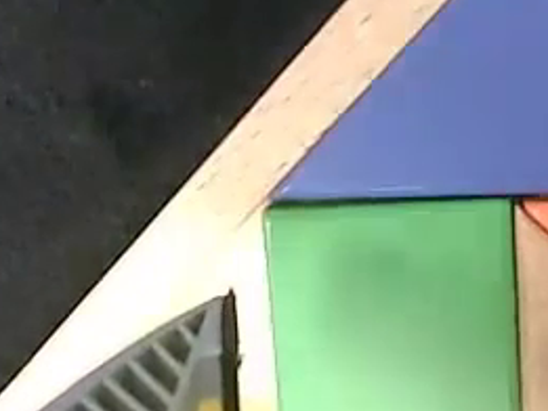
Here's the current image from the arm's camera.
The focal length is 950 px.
(1) Which of these is closer to the viewer: pixel (99, 397) or pixel (3, 91)?
Solution: pixel (99, 397)
(2) How far back from the lens is the blue triangle near (525, 87)? Give it in cm. Leave out the unit.
Solution: 13.4
(3) How far from the camera would you say the green square near (393, 317) is? Give it in cm. Leave out the unit.
Solution: 14.5
(4) Has pixel (162, 380) got more than 5 centimeters of space between it and the camera?
Solution: Yes.
(5) How far from the camera would you say pixel (362, 126) is? Give it in cm. Leave out the unit.
Solution: 14.0
(6) Range to pixel (131, 145)? Give it in cm. Leave out the unit.
Solution: 14.8
